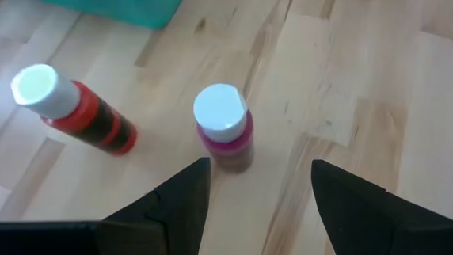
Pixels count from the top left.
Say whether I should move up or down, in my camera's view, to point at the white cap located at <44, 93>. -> up
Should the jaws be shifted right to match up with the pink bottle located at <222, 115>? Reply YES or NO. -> NO
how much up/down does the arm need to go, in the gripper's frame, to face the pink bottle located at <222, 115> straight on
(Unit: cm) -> 1.6 up
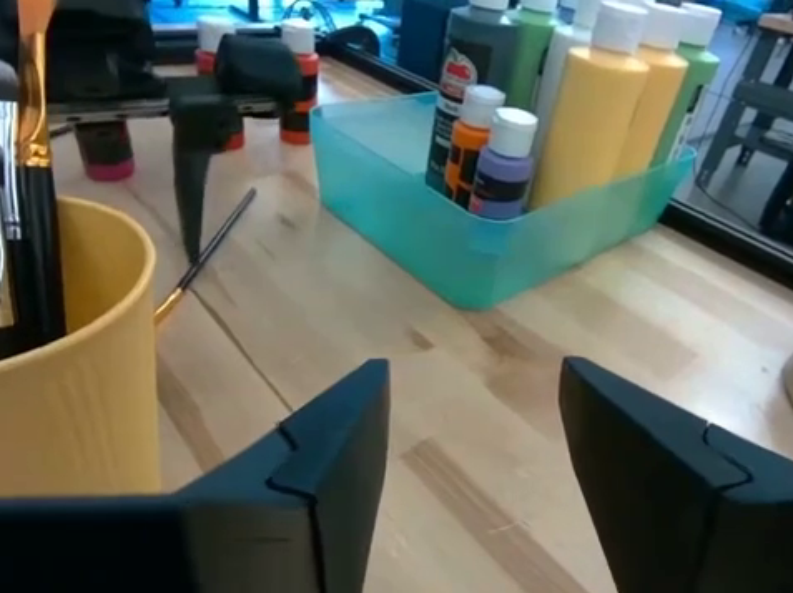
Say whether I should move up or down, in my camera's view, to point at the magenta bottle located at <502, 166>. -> up
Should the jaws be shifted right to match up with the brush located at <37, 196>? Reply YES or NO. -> NO
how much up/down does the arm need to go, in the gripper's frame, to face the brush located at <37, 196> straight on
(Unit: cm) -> 2.7 up
